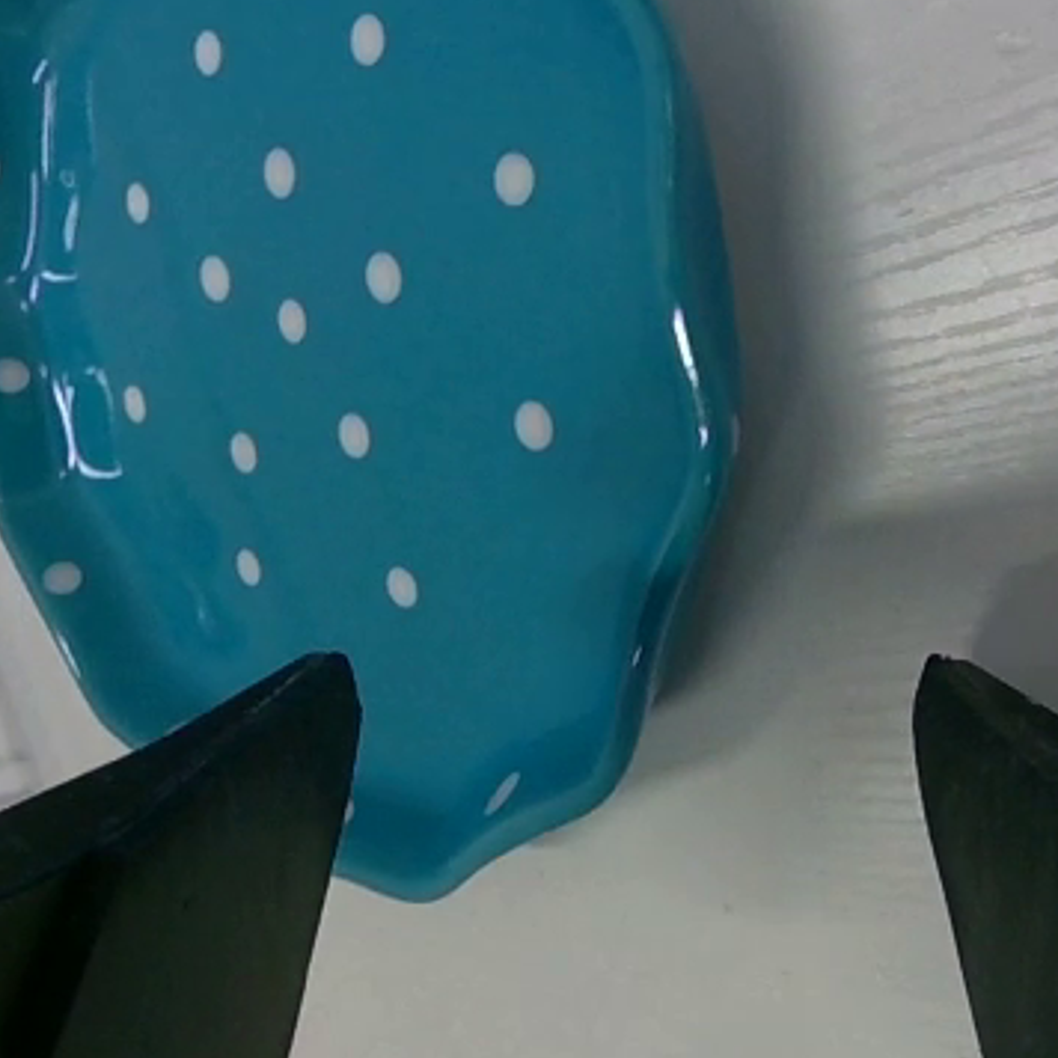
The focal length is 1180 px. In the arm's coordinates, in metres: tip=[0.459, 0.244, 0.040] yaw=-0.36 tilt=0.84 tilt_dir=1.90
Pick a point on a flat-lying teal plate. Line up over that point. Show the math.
Flat-lying teal plate: pixel (337, 292)
Spot straight below the gripper: (756, 616)
Gap right in the image ≈ -0.077 m
Gap up in the image ≈ 0.047 m
Image right, in the arm's axes = (cos(yaw), sin(yaw)) = (cos(-0.36), sin(-0.36)) = (0.936, -0.352)
Image up, in the arm's axes = (-sin(yaw), cos(yaw)) = (0.352, 0.936)
Move = gap right × image right + gap up × image up = -0.077 × (0.936, -0.352) + 0.047 × (0.352, 0.936) = (-0.056, 0.071) m
Target = tip + move = (0.459, 0.244) + (-0.056, 0.071) = (0.403, 0.315) m
Distance to move = √((-0.056)² + 0.071²) = 0.090 m
Already lined up (within 0.02 m)? 0.090 ≥ 0.02, so no
